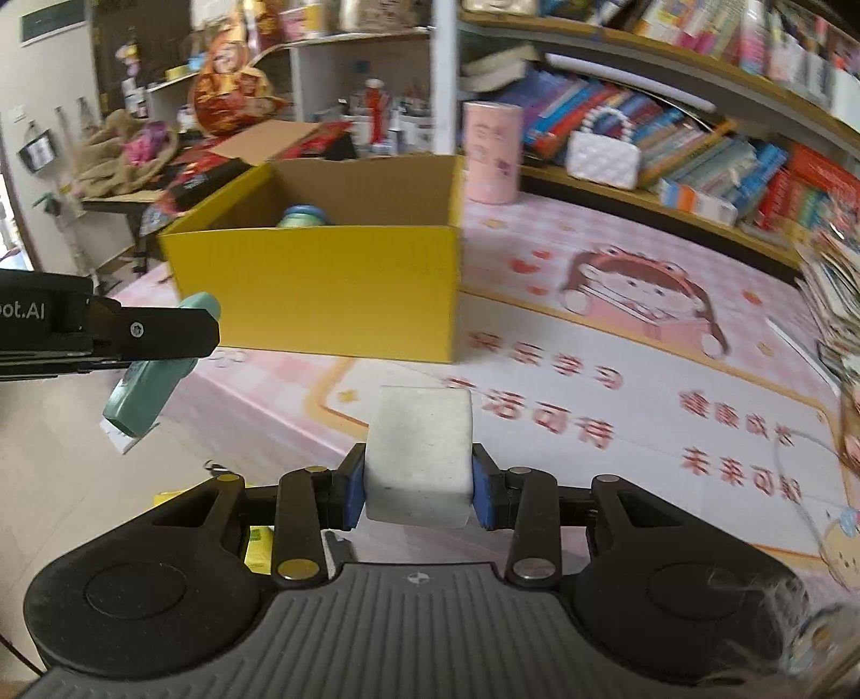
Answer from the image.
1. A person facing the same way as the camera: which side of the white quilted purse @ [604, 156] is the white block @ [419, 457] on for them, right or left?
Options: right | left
left
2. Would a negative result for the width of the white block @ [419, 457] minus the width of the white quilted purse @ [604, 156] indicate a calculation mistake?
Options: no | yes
no
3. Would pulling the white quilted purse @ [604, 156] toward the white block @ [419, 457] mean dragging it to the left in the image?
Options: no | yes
yes
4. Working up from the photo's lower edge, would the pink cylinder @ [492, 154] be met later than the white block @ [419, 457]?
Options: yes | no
yes
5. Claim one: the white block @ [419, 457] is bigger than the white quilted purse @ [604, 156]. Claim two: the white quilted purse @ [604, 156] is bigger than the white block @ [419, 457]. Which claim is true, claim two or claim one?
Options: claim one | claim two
claim two
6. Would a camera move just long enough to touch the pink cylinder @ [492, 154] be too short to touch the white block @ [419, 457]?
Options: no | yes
no
